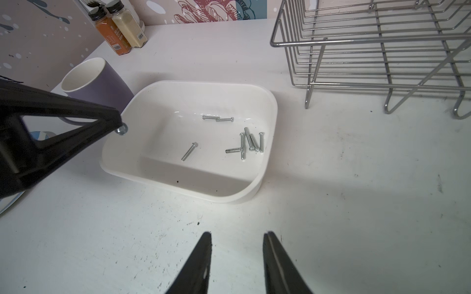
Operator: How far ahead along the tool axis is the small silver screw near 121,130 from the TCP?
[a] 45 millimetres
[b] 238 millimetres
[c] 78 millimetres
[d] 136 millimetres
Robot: [c] 78 millimetres
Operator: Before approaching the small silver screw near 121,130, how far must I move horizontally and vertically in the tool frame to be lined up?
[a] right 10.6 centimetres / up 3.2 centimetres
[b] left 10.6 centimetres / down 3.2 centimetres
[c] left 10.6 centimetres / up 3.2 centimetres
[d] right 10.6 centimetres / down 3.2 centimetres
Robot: [c] left 10.6 centimetres / up 3.2 centimetres
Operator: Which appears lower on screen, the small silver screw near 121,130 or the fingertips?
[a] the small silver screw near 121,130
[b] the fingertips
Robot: [b] the fingertips
